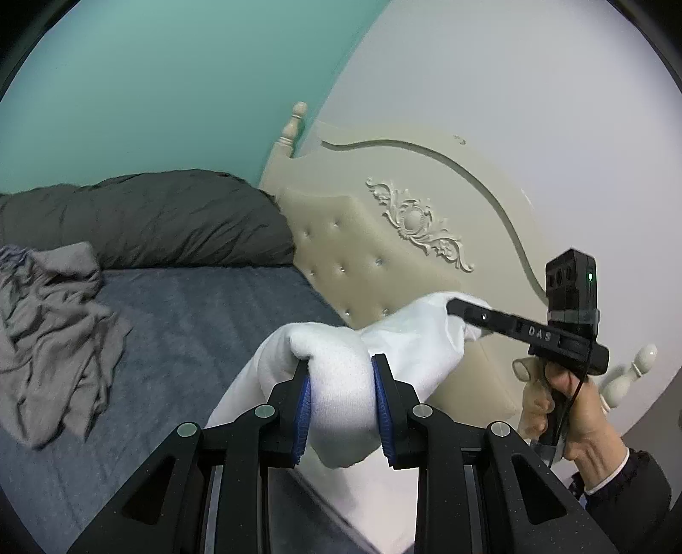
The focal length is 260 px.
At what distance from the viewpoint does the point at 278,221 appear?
857 millimetres

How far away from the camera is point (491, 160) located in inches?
18.25

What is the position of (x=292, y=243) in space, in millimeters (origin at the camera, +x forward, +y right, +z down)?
(885, -164, -147)

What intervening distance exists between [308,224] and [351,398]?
0.836 metres

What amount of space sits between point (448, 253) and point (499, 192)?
19.3 cm

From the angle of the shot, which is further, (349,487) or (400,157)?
(400,157)

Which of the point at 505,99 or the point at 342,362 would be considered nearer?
the point at 342,362

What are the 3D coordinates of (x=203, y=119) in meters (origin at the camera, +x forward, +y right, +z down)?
(0.732, -0.513, -0.627)

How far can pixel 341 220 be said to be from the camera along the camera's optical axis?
78.0 cm

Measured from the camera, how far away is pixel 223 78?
0.658m

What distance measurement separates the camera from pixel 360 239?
739 mm

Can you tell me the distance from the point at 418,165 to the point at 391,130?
0.454 feet

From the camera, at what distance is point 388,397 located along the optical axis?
0.084 meters

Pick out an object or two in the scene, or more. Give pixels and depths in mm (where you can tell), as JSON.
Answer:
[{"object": "white garment", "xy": [409, 341]}, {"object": "dark duvet", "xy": [162, 217], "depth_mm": 593}, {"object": "cream headboard", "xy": [384, 239], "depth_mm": 688}]

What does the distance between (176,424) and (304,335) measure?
1.535 ft

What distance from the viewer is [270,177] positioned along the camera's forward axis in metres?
1.044

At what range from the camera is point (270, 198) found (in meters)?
0.952

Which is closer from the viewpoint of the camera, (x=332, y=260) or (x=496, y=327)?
(x=496, y=327)
